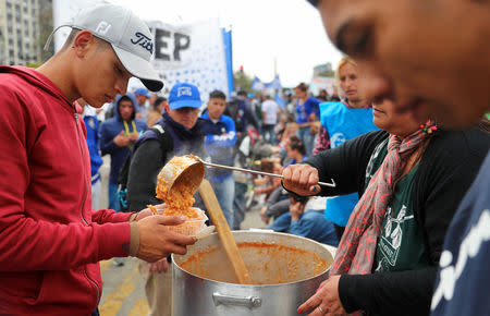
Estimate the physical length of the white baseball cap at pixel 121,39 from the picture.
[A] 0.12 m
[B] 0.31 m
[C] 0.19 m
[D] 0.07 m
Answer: B
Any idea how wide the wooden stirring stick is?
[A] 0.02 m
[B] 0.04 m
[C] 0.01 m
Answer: B
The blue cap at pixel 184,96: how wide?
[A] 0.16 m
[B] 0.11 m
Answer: A
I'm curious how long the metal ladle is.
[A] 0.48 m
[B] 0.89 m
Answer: A
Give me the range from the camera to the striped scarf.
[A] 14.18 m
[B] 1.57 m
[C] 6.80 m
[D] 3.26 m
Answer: B
